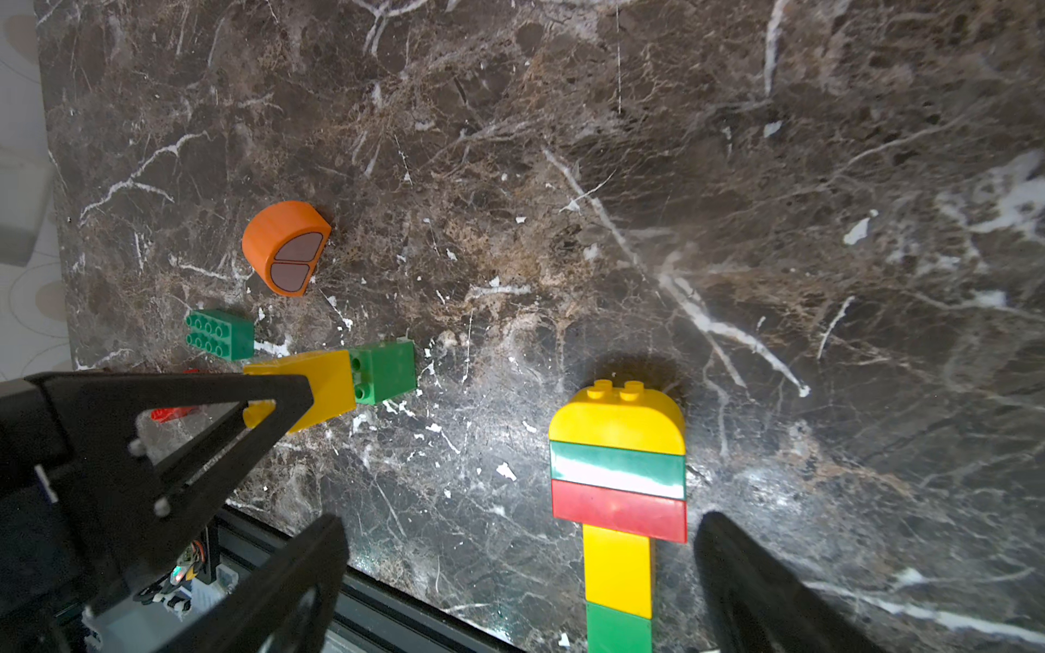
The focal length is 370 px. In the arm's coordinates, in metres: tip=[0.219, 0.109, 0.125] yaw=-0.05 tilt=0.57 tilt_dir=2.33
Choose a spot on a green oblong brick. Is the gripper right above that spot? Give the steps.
Green oblong brick: pixel (644, 472)
Going straight down, the gripper lands at: (599, 424)
Error right in the picture ≈ 0.021 m
Error up in the picture ≈ -0.018 m
Picture right, in the arm's axes = (cos(yaw), sin(yaw)) = (cos(-0.05), sin(-0.05)) = (0.999, -0.050)
Picture up, in the arm's axes = (-sin(yaw), cos(yaw)) = (0.050, 0.999)
Move = error right × picture right + error up × picture up = 0.021 × (0.999, -0.050) + (-0.018) × (0.050, 0.999) = (0.020, -0.019) m
Target = tip + move = (0.219, 0.109) + (0.020, -0.019) = (0.239, 0.090) m
Length of the move = √(0.020² + (-0.019)²) = 0.028 m
Lined up (within 0.02 m)? 0.028 ≥ 0.02, so no
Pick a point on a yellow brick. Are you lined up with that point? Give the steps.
Yellow brick: pixel (618, 554)
Going straight down, the gripper lands at: (599, 424)
Error right in the picture ≈ 0.010 m
Error up in the picture ≈ -0.059 m
Picture right, in the arm's axes = (cos(yaw), sin(yaw)) = (cos(-0.05), sin(-0.05)) = (0.999, -0.050)
Picture up, in the arm's axes = (-sin(yaw), cos(yaw)) = (0.050, 0.999)
Move = error right × picture right + error up × picture up = 0.010 × (0.999, -0.050) + (-0.059) × (0.050, 0.999) = (0.007, -0.059) m
Target = tip + move = (0.219, 0.109) + (0.007, -0.059) = (0.226, 0.050) m
Length of the move = √(0.007² + (-0.059)²) = 0.059 m
Lined up (within 0.02 m)? 0.059 ≥ 0.02, so no
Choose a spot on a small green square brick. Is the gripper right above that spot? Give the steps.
Small green square brick: pixel (618, 631)
Going straight down, the gripper lands at: (599, 424)
Error right in the picture ≈ 0.012 m
Error up in the picture ≈ -0.097 m
Picture right, in the arm's axes = (cos(yaw), sin(yaw)) = (cos(-0.05), sin(-0.05)) = (0.999, -0.050)
Picture up, in the arm's axes = (-sin(yaw), cos(yaw)) = (0.050, 0.999)
Move = error right × picture right + error up × picture up = 0.012 × (0.999, -0.050) + (-0.097) × (0.050, 0.999) = (0.007, -0.098) m
Target = tip + move = (0.219, 0.109) + (0.007, -0.098) = (0.226, 0.011) m
Length of the move = √(0.007² + (-0.098)²) = 0.098 m
Lined up (within 0.02 m)? 0.098 ≥ 0.02, so no
